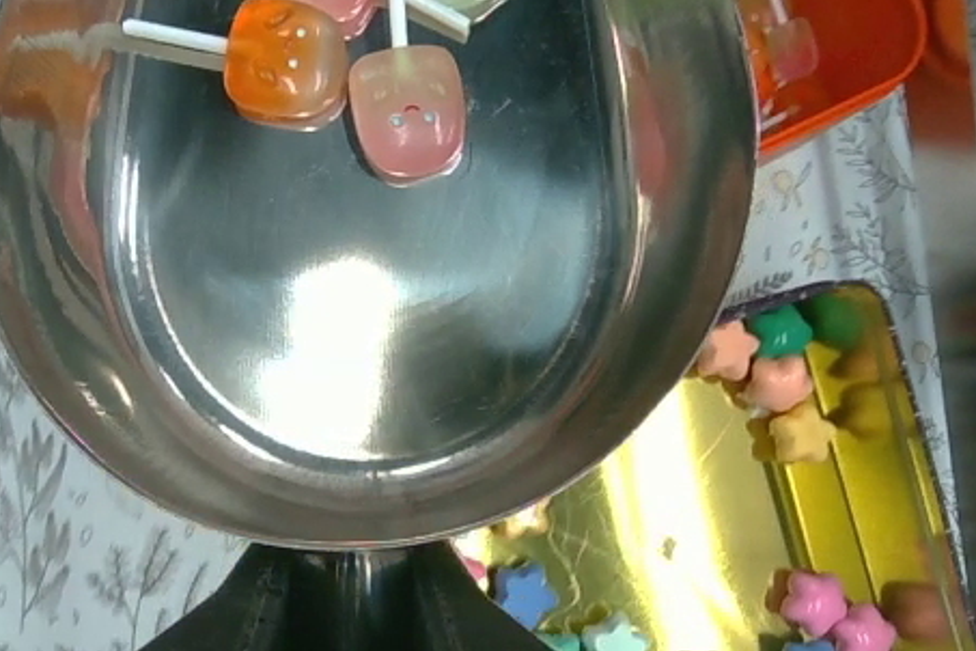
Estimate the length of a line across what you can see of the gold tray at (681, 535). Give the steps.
Physical span ≈ 13.1 cm
Edge pixels: (558, 594), (934, 484)
Span in pixels = √((934 - 558)² + (594 - 484)²) = 392 px
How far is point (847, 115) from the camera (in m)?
0.281
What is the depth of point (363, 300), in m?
0.157
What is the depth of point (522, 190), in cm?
15.7
